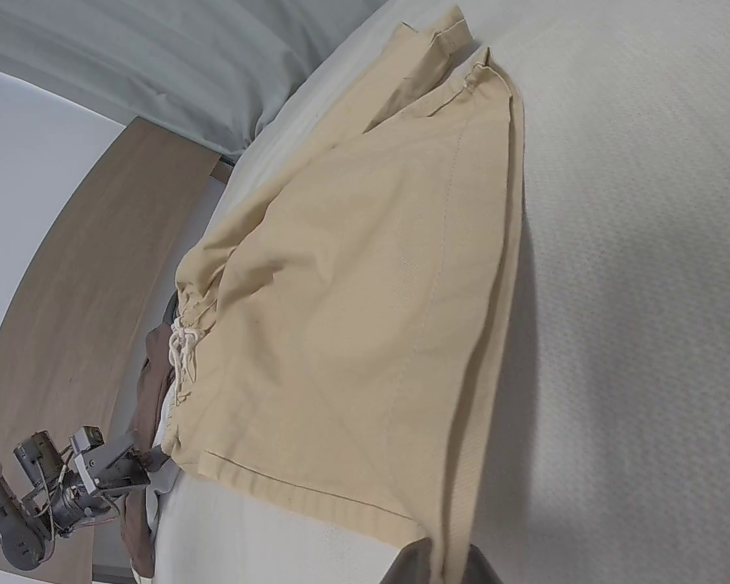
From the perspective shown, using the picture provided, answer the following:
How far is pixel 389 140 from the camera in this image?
0.597ft

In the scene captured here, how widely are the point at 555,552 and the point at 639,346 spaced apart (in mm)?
55

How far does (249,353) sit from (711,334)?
0.226 m

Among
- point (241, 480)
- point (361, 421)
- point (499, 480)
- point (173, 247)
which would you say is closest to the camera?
point (499, 480)

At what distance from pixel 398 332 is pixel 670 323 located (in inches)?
3.21

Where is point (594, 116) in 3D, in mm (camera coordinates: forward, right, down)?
(104, 80, -70)

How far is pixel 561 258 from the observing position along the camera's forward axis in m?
0.093

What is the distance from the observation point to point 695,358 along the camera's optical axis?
52 mm

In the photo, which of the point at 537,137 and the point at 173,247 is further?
the point at 173,247

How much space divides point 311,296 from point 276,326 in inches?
1.86

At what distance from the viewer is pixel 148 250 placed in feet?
3.477

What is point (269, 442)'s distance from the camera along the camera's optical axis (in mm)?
168

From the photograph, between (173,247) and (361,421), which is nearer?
(361,421)

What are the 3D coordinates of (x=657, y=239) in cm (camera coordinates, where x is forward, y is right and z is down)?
(7.0, 7.6, -1.8)

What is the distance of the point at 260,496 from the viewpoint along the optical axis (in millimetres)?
156

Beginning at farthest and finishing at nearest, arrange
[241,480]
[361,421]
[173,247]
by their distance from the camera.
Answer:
[173,247]
[241,480]
[361,421]

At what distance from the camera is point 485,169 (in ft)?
0.402

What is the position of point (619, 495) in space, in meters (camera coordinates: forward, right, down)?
(0.052, 0.055, 0.043)

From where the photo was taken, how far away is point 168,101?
1202 millimetres

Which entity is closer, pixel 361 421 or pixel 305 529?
pixel 361 421

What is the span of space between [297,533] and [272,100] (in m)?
1.375

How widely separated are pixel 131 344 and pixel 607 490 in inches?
44.47

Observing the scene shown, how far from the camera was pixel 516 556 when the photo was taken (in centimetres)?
6.3
